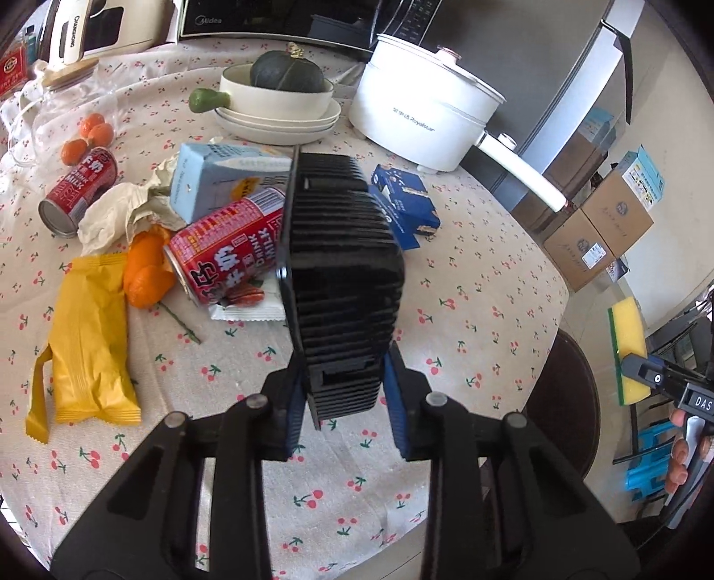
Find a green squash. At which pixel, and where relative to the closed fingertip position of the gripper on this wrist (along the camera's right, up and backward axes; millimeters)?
(287, 72), offset (-68, 280, -120)

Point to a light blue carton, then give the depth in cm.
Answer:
[222,178], 15.7 cm

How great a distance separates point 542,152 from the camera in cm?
41.8

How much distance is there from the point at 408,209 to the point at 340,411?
0.684ft

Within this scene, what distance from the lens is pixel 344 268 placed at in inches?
2.70

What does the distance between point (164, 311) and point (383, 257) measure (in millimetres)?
163

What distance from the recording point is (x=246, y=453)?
5.5 centimetres

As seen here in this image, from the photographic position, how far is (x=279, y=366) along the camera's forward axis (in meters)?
0.168

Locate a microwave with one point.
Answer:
[290,17]

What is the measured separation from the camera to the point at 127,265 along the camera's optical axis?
14.6 cm

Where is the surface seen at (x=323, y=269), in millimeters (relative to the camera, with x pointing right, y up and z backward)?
(-5, 3, -67)

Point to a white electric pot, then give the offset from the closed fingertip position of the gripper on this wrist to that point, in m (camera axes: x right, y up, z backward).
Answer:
(424,116), offset (0.110, 0.261, -0.189)

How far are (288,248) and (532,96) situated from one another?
2.112 feet

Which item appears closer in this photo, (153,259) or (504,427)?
(504,427)

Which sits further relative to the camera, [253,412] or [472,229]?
[472,229]

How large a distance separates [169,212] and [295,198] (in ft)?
0.465

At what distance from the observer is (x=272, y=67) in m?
0.247

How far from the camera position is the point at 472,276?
276 millimetres

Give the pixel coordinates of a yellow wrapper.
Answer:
(89, 352)

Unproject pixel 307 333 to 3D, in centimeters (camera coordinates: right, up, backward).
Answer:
(-1.1, -1.6, -8.0)

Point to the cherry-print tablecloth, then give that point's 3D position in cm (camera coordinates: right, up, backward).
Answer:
[469,304], at (12.1, -2.3, -24.8)

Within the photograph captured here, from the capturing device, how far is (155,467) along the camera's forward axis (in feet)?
0.157

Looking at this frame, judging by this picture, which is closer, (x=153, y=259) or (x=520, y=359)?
(x=153, y=259)
